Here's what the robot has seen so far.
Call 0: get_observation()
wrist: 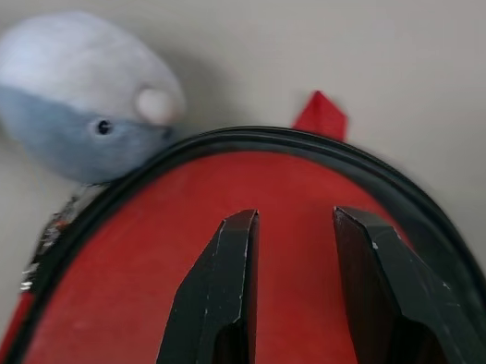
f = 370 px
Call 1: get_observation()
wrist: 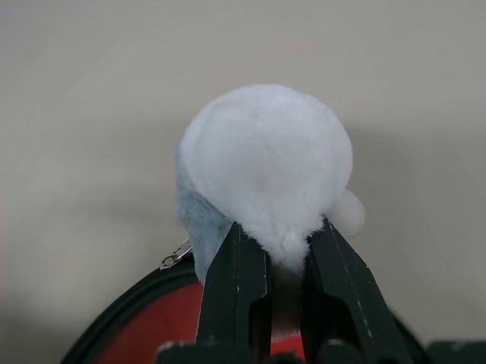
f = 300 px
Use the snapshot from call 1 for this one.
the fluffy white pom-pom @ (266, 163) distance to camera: 7.1 cm
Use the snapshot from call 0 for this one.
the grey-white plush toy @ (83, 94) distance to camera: 14.2 cm
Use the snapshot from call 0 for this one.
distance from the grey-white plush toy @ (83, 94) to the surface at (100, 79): 0.9 cm
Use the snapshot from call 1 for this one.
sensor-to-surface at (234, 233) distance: 6.9 cm
